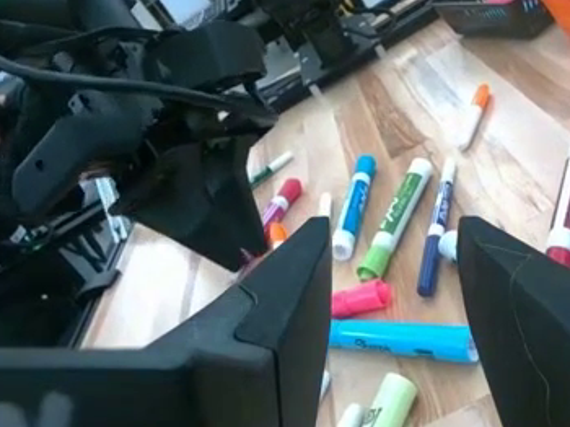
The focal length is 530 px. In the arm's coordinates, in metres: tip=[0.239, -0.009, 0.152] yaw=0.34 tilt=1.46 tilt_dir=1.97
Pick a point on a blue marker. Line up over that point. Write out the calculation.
Blue marker: at (344, 240)
Going straight down, the gripper lands: below the picture
Gap right in the picture: about -0.097 m
Gap up in the picture: about 0.235 m
Picture right, in the arm's axes = (cos(yaw), sin(yaw)) = (cos(0.34), sin(0.34)) = (0.943, 0.333)
Picture up, in the arm's axes = (-sin(yaw), cos(yaw)) = (-0.333, 0.943)
Move = gap right * picture right + gap up * picture up = -0.097 * (0.943, 0.333) + 0.235 * (-0.333, 0.943) = (-0.170, 0.189) m
Goal = tip + move = (0.239, -0.009) + (-0.170, 0.189) = (0.069, 0.180) m
Distance to move = sqrt((-0.170)^2 + 0.189^2) = 0.254 m
Lined up before the move (within 0.02 m)? 0.254 >= 0.02, so no
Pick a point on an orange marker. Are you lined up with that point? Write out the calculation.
Orange marker: at (481, 98)
Going straight down, the gripper lands: below the picture
Gap right in the picture: about 0.043 m
Gap up in the picture: about 0.355 m
Picture right, in the arm's axes = (cos(yaw), sin(yaw)) = (cos(0.34), sin(0.34)) = (0.943, 0.333)
Picture up, in the arm's axes = (-sin(yaw), cos(yaw)) = (-0.333, 0.943)
Move = gap right * picture right + gap up * picture up = 0.043 * (0.943, 0.333) + 0.355 * (-0.333, 0.943) = (-0.078, 0.349) m
Goal = tip + move = (0.239, -0.009) + (-0.078, 0.349) = (0.161, 0.340) m
Distance to move = sqrt((-0.078)^2 + 0.349^2) = 0.358 m
Lined up (within 0.02 m)? 0.358 >= 0.02, so no
